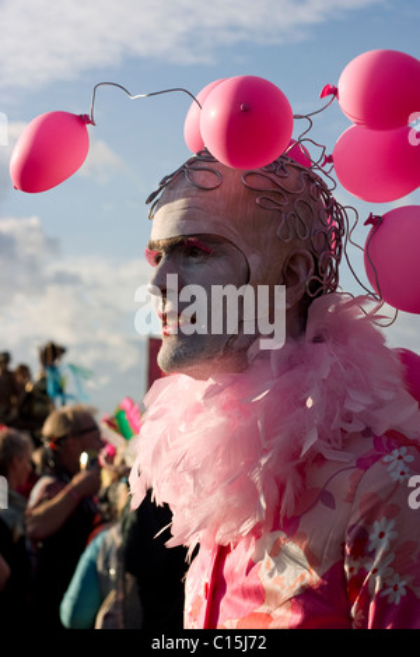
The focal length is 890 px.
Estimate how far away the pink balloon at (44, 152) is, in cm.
221.7
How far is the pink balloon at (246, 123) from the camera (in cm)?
193.3
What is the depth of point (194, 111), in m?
2.410
